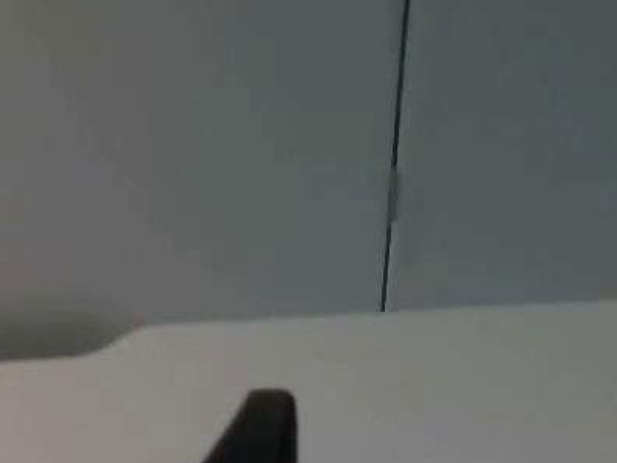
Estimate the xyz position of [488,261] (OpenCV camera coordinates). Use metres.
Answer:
(0.145, 0.024, 0.758)

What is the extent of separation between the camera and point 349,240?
733 millimetres

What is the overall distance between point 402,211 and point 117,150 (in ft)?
0.70

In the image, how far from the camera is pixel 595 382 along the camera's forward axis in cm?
70.4

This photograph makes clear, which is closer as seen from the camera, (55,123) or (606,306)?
(55,123)

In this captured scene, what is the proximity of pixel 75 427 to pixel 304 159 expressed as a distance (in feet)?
0.80

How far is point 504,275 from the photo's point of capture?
0.77 m

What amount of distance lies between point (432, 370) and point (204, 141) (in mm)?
240

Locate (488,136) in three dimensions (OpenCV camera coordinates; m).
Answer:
(0.130, -0.069, 0.680)

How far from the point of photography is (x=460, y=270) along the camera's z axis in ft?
2.50

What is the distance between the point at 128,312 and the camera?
75.9 centimetres

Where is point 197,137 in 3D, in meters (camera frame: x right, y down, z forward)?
(-0.077, -0.065, 0.662)

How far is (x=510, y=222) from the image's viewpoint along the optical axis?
0.73 meters

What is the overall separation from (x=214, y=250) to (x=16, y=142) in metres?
0.16

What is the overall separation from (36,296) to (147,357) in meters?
0.10

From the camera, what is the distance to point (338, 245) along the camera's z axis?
0.73m

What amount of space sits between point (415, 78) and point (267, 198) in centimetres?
14.2

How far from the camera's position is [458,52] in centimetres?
63.4

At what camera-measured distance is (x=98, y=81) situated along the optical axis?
629 mm

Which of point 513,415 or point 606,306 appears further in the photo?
point 606,306
